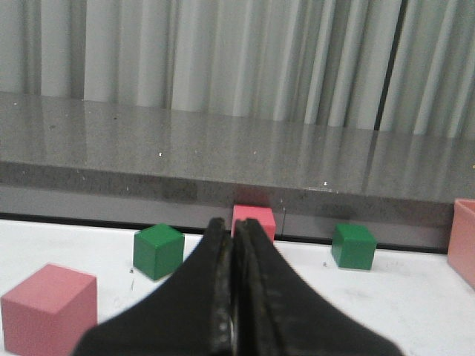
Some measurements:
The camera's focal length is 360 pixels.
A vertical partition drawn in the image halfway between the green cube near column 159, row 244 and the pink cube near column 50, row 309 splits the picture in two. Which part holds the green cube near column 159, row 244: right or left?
right
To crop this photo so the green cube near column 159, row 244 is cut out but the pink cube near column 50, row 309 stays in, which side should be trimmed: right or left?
right
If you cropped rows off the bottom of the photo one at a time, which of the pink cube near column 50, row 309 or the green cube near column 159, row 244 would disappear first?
the pink cube
